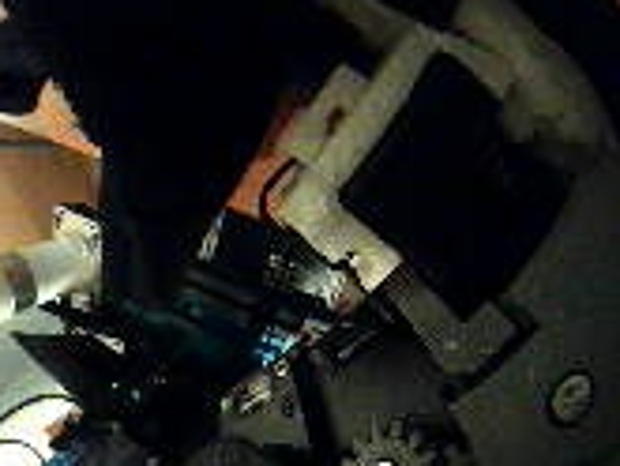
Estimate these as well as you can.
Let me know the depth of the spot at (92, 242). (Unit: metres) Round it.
0.38 metres
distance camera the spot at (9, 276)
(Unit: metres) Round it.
0.24 metres
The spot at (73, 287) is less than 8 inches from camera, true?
no
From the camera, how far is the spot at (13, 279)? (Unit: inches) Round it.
9 inches
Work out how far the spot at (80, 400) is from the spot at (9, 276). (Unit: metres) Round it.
0.20 metres
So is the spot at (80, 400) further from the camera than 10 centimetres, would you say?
yes
